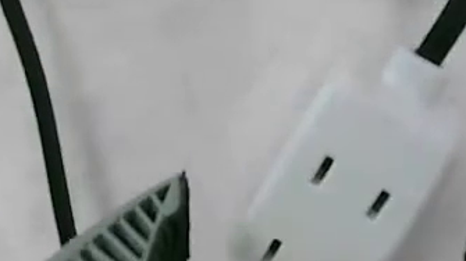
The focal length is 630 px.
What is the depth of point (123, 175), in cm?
14.0
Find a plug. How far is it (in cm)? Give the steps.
Position in the image: (347, 188)
Edges: (291, 140), (416, 214)
Span in pixels = √((416 - 291)² + (214 - 140)²) = 145 px
True span ≈ 2.9 cm
Depth = focal length × true span / span in pixels = 630 × 2.9 / 145 = 12.6 cm
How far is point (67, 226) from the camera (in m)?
0.146
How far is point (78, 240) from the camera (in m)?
0.107
